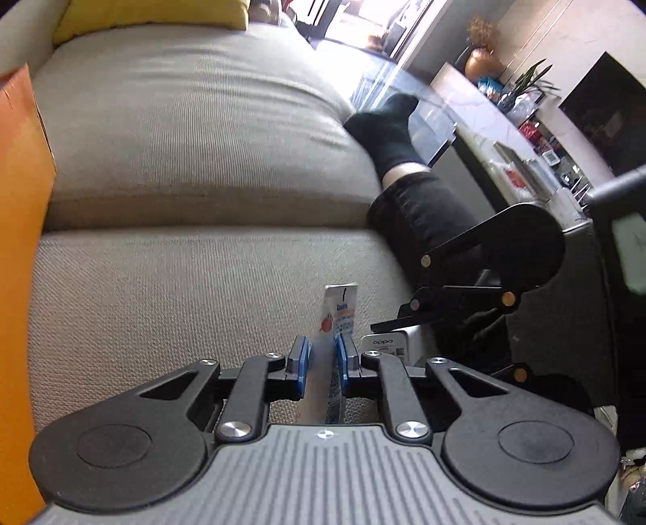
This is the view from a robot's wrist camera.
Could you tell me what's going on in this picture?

A black and grey gripper holds a slim, mostly white packet over a light grey sofa, with a person's leg and other household items nearby.

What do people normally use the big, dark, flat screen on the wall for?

It is normally used for watching shows and films.

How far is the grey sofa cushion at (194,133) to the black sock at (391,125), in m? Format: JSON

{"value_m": 0.260}

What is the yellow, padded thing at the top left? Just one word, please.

Cushion

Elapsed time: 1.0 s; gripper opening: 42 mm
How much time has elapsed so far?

1.0 s

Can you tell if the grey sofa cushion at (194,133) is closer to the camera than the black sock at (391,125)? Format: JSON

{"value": true}

